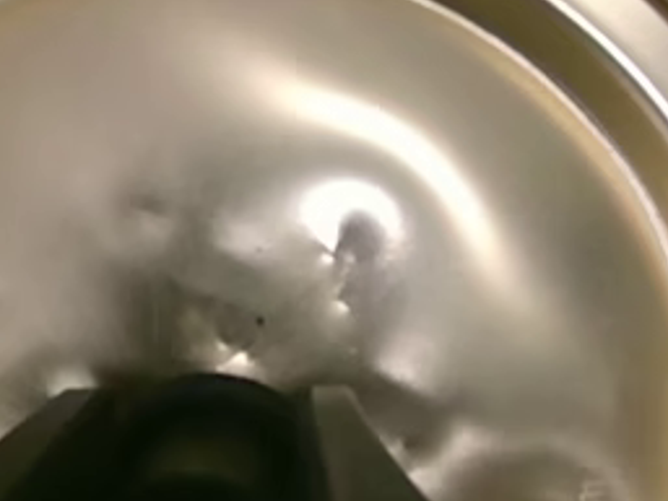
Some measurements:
Give the depth of the dented gold lid located at (222, 180) relative to the camera. Round it.
Answer: 14 cm
In this photo, does the surface at (48, 172) lie less than 8 cm from the point the shot was taken from? Reply YES or NO.
Answer: NO
So how far away from us is the surface at (323, 120) in this picture? Round it.
Answer: 14 cm
